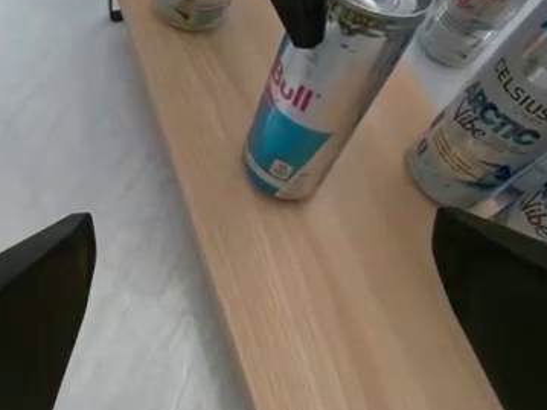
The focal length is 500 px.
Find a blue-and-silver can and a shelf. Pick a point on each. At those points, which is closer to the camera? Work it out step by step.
Blue-and-silver can: at (317, 75), depth ≈ 20.6 cm
Shelf: at (340, 296), depth ≈ 27.2 cm
Compare the depths: 20.6 < 27.2
Answer: blue-and-silver can
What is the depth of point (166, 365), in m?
0.279
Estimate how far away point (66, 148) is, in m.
0.341
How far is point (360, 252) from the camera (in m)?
0.287
